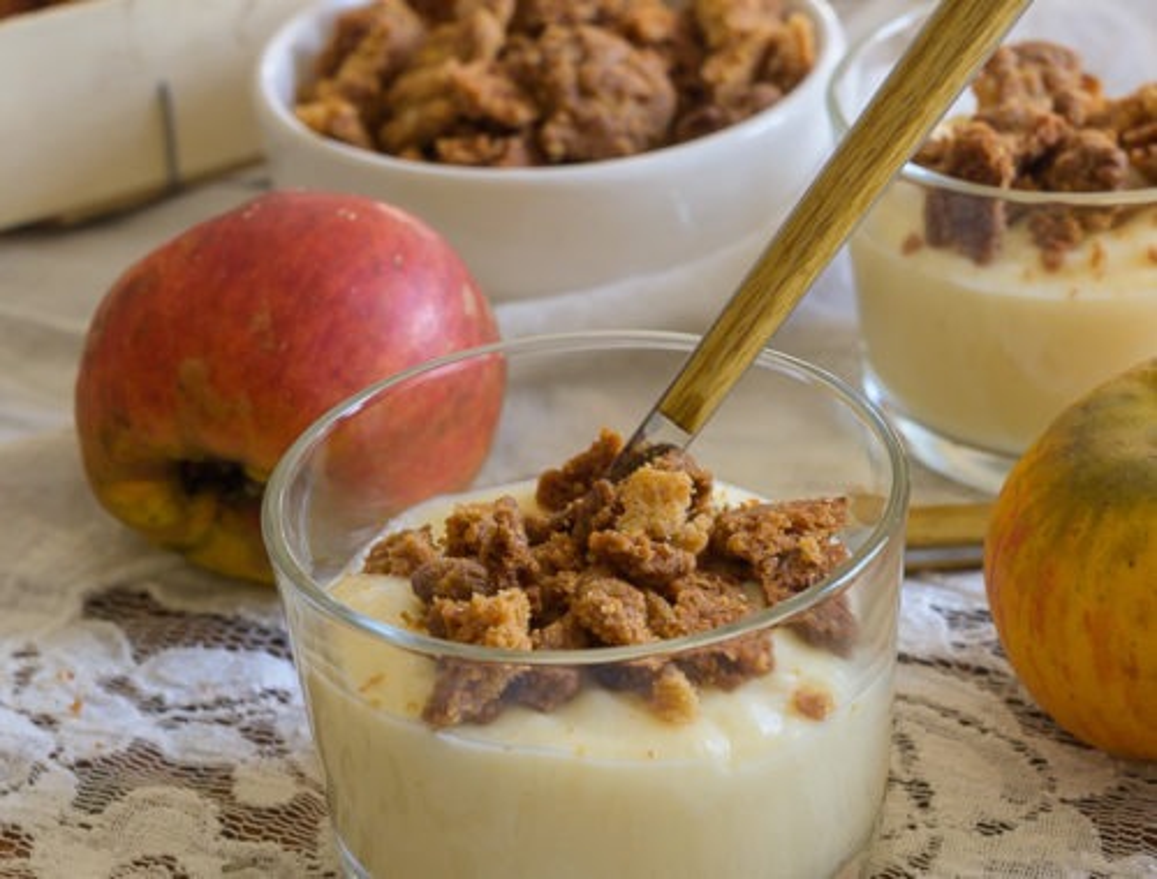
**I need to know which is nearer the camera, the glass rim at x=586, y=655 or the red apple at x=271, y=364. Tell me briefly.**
The glass rim, by the look of it.

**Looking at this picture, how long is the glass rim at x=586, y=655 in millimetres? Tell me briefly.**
85 millimeters, roughly.

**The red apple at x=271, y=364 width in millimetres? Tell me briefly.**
70 millimeters or so.

